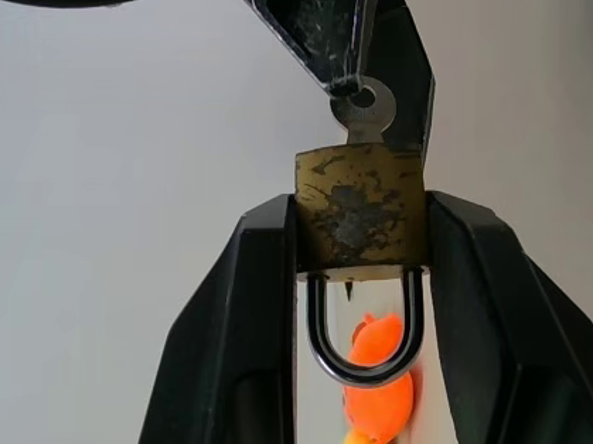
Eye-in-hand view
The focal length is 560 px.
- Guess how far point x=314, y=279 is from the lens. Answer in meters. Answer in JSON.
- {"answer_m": 0.099}
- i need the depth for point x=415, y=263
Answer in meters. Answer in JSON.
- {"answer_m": 0.092}
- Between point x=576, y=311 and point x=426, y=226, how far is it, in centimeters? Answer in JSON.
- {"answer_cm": 3.1}
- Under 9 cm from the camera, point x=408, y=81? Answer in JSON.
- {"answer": false}
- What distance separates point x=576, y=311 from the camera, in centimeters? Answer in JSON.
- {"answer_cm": 6.9}
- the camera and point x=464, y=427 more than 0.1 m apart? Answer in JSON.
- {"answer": false}
